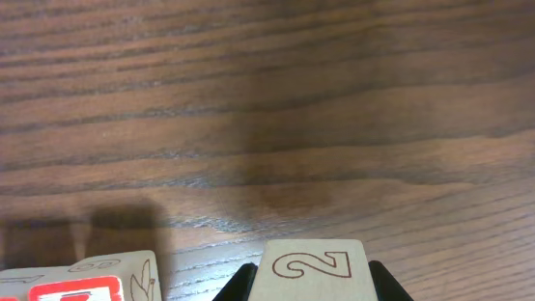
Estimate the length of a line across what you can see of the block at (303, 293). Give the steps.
True size ≈ 3.0 cm
Endpoints: (250, 293), (376, 293)
Size in the image = 376 − 250 = 126 px
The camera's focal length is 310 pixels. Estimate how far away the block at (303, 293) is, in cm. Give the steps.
Distance from the camera = focal length × true size / size in the image = 310 × 3.0 / 126 = 7.4 cm
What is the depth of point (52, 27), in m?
0.128
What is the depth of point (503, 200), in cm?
14.6
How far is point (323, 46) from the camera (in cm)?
13.7
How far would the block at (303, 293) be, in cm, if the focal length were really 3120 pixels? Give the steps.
Distance from the camera = focal length × true size / size in the image = 3120 × 3.0 / 126 = 74.3 cm
